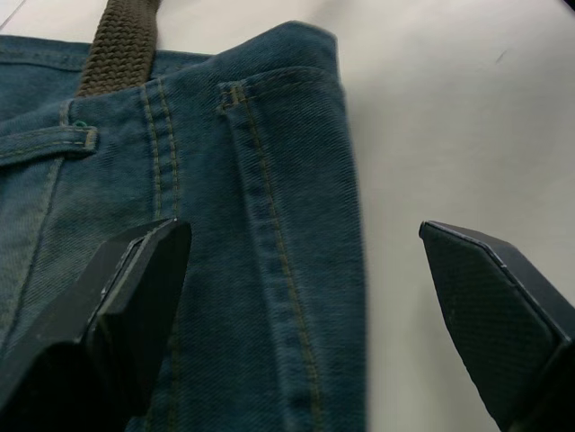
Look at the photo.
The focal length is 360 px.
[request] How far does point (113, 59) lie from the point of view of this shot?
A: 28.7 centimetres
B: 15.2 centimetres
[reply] B
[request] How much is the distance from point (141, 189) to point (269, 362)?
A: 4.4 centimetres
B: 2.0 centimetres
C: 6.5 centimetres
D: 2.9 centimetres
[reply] C
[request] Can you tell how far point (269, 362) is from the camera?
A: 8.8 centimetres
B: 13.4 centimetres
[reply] A
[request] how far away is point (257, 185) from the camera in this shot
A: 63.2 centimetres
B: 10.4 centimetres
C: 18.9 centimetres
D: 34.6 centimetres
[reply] B
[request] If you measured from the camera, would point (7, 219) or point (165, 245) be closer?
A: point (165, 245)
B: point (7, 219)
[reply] A
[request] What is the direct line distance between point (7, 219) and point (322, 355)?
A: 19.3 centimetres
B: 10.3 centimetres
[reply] B
